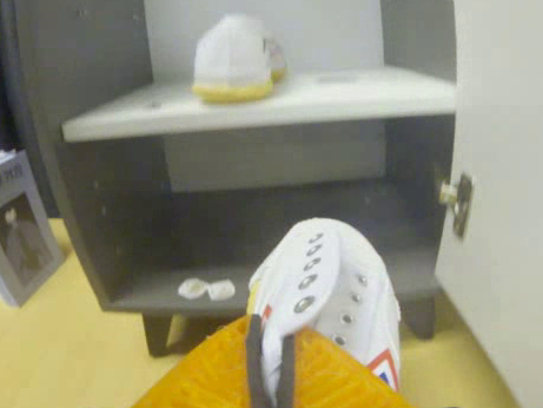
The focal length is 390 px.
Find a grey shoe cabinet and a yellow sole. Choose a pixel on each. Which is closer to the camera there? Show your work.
Grey shoe cabinet: at (77, 22), depth: about 30.6 cm
Yellow sole: at (234, 93), depth: about 26.6 cm
Depths: 26.6 < 30.6
Closer: yellow sole
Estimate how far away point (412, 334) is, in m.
0.426
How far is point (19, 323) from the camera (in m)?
0.456
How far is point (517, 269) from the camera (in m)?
0.215
